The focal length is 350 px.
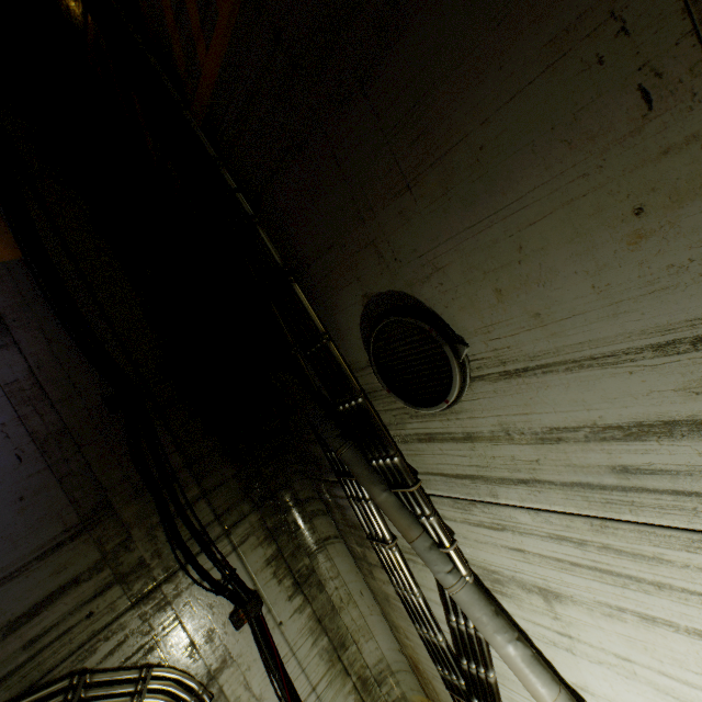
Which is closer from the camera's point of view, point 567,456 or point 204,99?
point 567,456

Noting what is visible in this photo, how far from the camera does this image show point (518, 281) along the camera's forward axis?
1.85 metres

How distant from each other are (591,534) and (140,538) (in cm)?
434

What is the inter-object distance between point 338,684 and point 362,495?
329cm

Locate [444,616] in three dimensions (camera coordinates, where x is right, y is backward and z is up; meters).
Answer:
(1.02, -3.83, -2.90)

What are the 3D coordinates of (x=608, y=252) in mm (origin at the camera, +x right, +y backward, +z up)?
(1126, -1537, 430)

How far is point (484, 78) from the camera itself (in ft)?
5.22

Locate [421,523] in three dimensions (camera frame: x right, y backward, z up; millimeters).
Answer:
(631, -3129, -1540)

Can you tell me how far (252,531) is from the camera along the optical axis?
15.2ft

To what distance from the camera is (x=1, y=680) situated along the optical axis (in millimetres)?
3143

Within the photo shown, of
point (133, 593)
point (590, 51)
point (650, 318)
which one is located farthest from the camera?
point (133, 593)

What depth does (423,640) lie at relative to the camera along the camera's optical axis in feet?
13.7

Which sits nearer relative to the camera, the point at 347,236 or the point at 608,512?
the point at 608,512

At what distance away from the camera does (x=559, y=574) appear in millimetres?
2463

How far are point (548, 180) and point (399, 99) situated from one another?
917mm

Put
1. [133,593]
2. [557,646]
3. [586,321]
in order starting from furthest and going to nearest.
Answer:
[133,593] → [557,646] → [586,321]

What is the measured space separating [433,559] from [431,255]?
2580 mm

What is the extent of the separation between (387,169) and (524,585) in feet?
10.5

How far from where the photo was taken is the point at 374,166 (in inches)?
85.2

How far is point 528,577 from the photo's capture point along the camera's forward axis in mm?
2693

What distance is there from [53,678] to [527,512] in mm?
4590

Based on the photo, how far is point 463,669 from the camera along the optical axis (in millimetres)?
3699

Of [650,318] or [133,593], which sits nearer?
[650,318]
